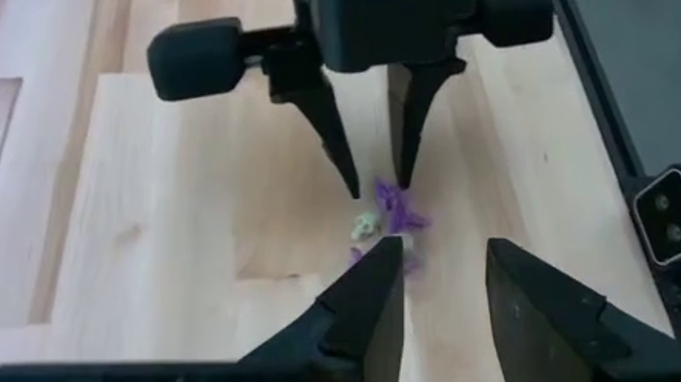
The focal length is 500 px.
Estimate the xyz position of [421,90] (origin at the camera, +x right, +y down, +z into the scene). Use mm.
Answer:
(40, -50, 242)

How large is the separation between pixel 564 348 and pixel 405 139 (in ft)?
0.67

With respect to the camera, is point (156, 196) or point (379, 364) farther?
point (156, 196)

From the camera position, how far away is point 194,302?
0.26 m

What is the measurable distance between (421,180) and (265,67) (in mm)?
114

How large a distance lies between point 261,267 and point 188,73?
0.11 m

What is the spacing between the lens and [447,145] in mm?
304

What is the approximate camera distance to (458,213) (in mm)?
284

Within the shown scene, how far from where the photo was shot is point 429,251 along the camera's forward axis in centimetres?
27.3

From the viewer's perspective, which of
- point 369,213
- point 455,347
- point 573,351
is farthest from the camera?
point 369,213

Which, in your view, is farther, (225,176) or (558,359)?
(225,176)

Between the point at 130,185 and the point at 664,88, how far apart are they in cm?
148.1

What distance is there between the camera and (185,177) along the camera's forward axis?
0.971 feet

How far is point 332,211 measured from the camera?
28.6cm

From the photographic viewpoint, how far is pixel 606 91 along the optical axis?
1.053ft

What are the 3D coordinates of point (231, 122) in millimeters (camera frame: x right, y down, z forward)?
(-65, -42, 313)

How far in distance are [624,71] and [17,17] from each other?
1441 mm

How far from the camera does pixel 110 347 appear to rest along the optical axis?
0.26 metres

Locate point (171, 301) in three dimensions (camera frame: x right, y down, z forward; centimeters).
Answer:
(-8.4, 5.5, 26.5)

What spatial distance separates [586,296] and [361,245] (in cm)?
20.4

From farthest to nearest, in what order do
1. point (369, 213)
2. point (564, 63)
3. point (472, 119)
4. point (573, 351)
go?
point (564, 63)
point (472, 119)
point (369, 213)
point (573, 351)

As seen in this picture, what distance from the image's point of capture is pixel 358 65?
0.591ft
